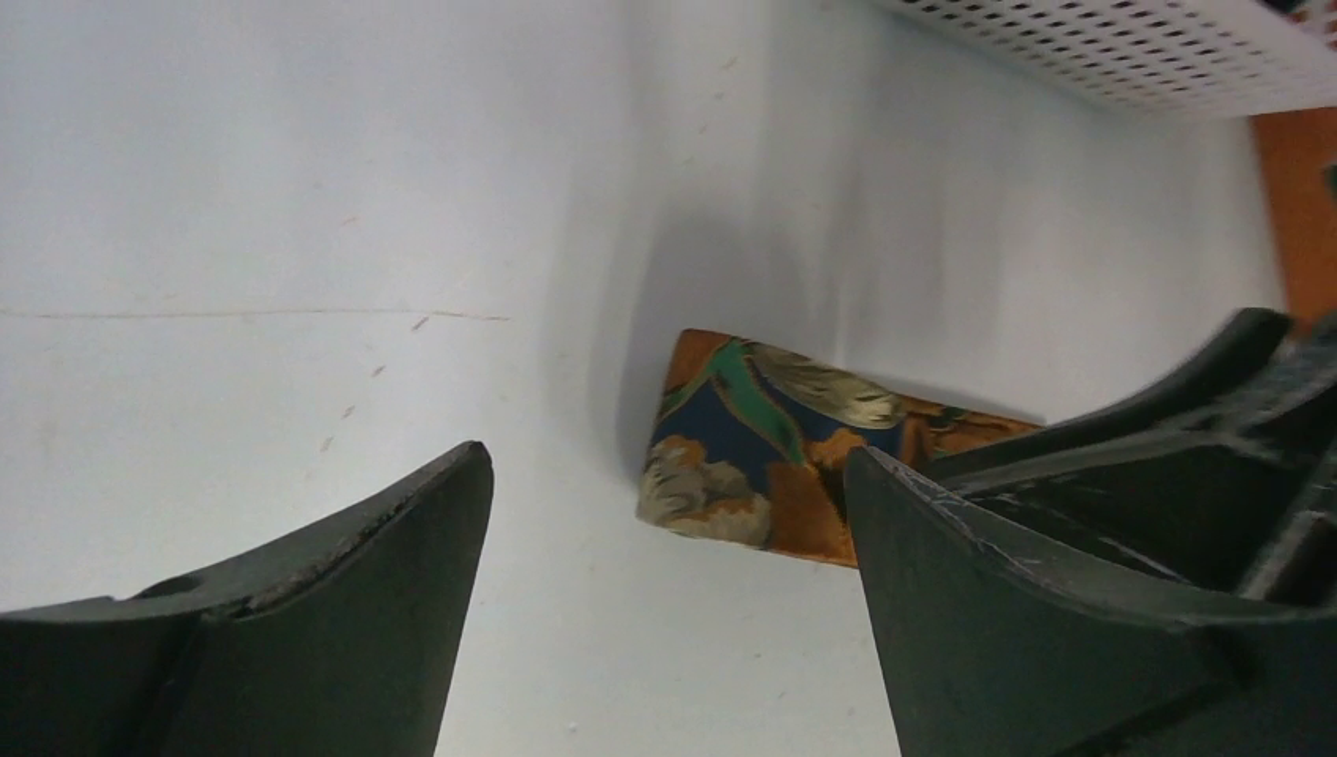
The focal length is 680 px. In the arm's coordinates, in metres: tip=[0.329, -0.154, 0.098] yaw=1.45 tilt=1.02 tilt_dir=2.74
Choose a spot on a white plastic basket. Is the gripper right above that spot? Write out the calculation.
White plastic basket: at (1195, 59)
Spot straight below the gripper: (556, 451)
Offset right in the picture ≈ 0.243 m
Offset up in the picture ≈ 0.156 m
Picture right, in the arm's axes = (cos(yaw), sin(yaw)) = (cos(1.45), sin(1.45)) = (0.121, 0.993)
Picture up, in the arm's axes = (-sin(yaw), cos(yaw)) = (-0.993, 0.121)
Move = offset right * picture right + offset up * picture up = 0.243 * (0.121, 0.993) + 0.156 * (-0.993, 0.121) = (-0.126, 0.260) m
Goal = tip + move = (0.329, -0.154) + (-0.126, 0.260) = (0.203, 0.106) m
Distance to move = sqrt((-0.126)^2 + 0.260^2) = 0.289 m
Lined up (within 0.02 m)? 0.289 >= 0.02, so no
